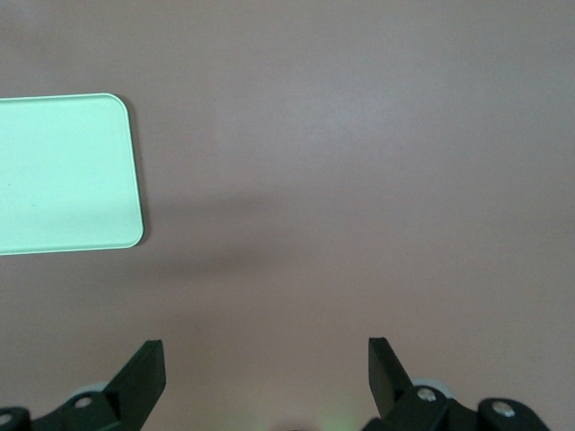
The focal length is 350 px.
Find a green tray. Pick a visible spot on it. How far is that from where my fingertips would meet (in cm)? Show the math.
Where the fingertips would meet: pixel (266, 343), depth ≈ 16.4 cm
Green tray: pixel (68, 183), depth ≈ 60.3 cm
Forward = object depth - fingertip depth = 60.3 - 16.4 = 43.9 cm
Right of the fingertips ≈ -37.6 cm
Down from the fingertips ≈ -11.8 cm
Distance = sqrt(forward^2 + right^2 + down^2) = sqrt(43.9^2 + (-37.6)^2 + (-11.8)^2) = 59.0 cm
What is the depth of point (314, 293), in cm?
65.5
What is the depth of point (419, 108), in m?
0.593
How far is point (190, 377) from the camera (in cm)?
68.6
